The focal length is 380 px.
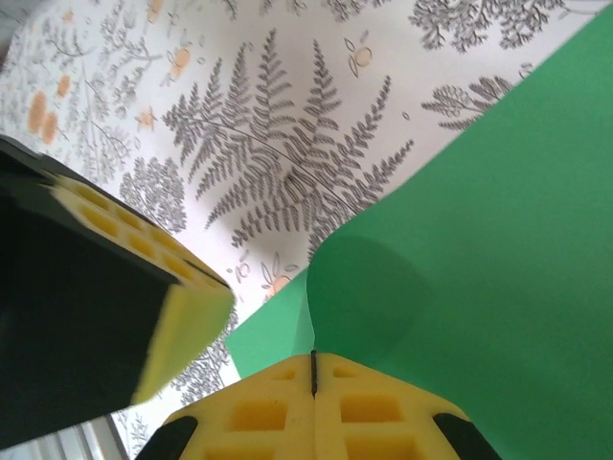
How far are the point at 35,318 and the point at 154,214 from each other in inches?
5.94

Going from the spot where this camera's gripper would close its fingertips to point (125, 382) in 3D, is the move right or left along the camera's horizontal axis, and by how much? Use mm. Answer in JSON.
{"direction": "left", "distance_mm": 47}

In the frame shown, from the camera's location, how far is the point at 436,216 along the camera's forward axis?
126mm

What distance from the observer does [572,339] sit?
0.331 feet

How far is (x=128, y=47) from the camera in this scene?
0.857 feet

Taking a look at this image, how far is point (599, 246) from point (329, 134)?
99 millimetres

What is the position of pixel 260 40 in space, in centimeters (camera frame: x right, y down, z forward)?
(-2.4, -9.4, 18.5)

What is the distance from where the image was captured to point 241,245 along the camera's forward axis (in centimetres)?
17.7

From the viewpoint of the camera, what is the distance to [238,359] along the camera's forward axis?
0.556 feet

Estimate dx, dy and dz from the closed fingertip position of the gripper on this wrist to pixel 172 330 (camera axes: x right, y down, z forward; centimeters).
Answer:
(-3.6, -1.0, 0.1)

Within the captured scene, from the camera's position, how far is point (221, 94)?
19.7cm

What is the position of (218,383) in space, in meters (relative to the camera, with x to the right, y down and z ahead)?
(-0.043, 0.073, 0.176)

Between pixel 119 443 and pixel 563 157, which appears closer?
pixel 563 157

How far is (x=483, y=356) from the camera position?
113mm

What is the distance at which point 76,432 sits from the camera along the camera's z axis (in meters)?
0.245

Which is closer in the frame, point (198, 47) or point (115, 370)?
point (115, 370)

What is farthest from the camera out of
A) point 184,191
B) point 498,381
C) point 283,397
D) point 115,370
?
point 184,191

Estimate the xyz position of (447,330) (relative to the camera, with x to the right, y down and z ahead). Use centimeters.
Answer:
(4.5, 3.2, 12.0)

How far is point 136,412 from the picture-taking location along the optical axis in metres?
0.211

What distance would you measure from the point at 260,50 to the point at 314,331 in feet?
0.447

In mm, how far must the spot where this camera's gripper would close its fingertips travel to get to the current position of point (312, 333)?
55

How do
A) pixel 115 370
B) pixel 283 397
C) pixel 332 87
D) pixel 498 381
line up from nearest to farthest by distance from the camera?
pixel 283 397 < pixel 115 370 < pixel 498 381 < pixel 332 87

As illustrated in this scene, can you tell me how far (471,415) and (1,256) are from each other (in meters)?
0.128

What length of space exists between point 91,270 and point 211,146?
5.10 inches

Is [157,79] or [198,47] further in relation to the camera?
[157,79]

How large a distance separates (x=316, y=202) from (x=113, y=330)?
0.091 metres

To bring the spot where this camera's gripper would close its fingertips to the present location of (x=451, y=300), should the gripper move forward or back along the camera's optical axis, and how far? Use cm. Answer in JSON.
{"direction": "forward", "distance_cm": 2.7}
